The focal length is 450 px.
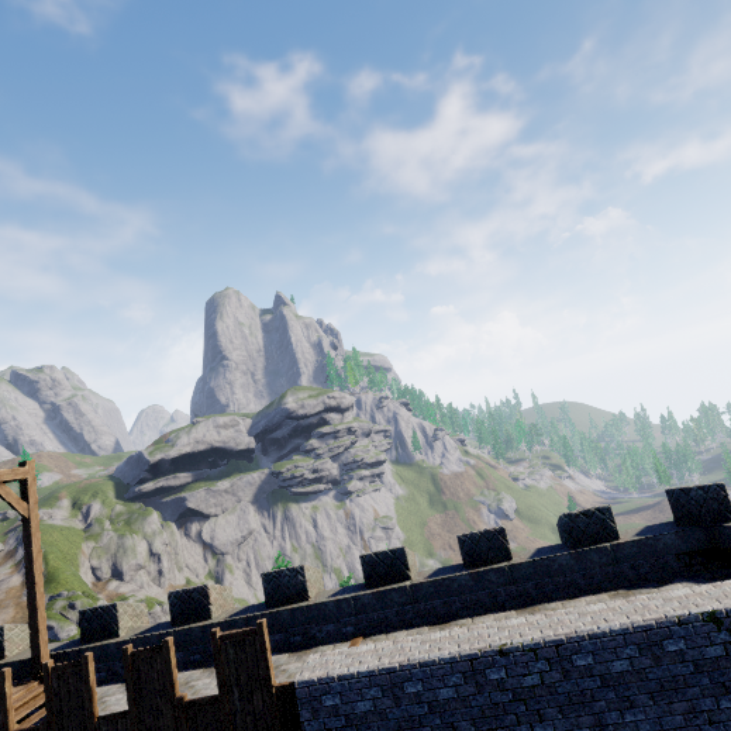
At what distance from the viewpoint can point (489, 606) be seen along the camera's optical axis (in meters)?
11.9

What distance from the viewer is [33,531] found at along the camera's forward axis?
14134 millimetres

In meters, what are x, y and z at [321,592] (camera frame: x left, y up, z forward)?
(1.19, -6.70, 13.64)

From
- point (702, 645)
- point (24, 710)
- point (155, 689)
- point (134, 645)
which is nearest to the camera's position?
point (702, 645)

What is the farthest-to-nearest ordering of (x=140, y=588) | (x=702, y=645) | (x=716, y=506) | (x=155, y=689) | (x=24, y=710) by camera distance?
(x=140, y=588)
(x=24, y=710)
(x=716, y=506)
(x=155, y=689)
(x=702, y=645)

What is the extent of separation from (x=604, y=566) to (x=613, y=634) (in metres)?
4.30

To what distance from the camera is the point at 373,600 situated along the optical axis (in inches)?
493

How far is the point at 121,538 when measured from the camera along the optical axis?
76.7 meters

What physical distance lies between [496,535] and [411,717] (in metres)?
5.15

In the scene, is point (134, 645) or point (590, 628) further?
point (134, 645)

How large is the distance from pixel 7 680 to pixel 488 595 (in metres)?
11.1

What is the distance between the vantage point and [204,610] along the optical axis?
45.3ft

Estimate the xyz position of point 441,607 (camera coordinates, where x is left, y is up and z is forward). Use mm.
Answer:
(-2106, -6489, 12133)

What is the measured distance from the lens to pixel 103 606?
47.7ft

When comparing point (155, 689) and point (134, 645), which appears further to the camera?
point (134, 645)

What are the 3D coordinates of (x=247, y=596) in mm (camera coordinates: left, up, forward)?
(19776, -39853, 80700)

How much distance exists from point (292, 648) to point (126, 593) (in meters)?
70.6

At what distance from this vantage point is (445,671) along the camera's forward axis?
8179 mm

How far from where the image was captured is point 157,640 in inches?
541

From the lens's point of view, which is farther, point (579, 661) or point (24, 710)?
point (24, 710)

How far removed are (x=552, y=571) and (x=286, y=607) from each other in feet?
24.1

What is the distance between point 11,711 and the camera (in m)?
10.6

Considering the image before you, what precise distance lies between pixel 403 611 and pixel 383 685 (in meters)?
4.06
